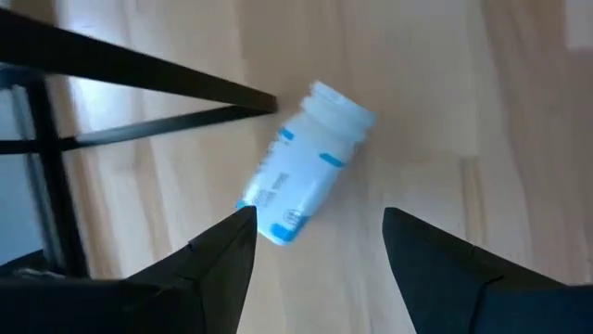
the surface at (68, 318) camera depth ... 35 mm
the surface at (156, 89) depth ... 94 mm
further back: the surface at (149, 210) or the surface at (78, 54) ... the surface at (149, 210)
